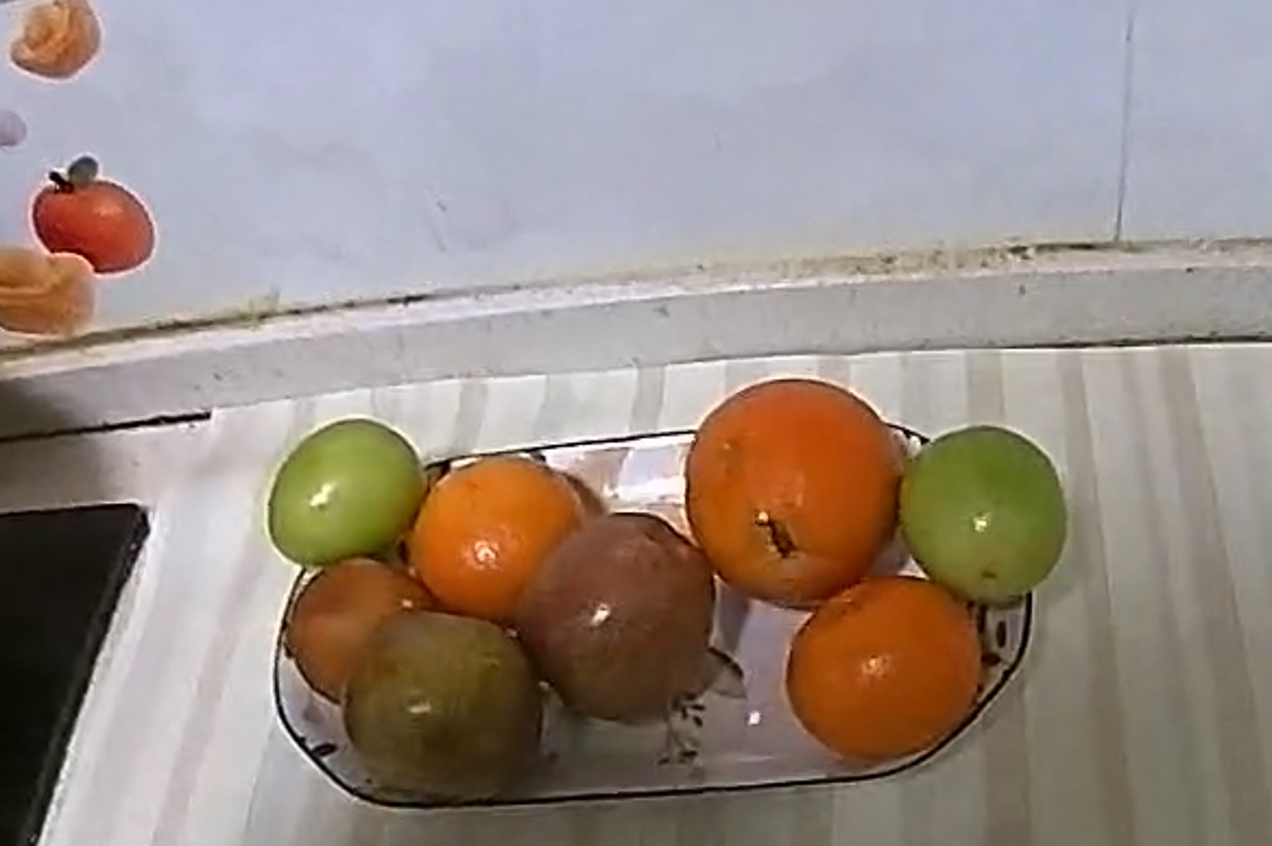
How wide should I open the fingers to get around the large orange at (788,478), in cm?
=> 7.1 cm
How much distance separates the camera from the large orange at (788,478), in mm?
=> 444 mm
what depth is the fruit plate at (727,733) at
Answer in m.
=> 0.465 m
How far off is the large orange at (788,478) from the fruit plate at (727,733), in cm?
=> 9.2 cm
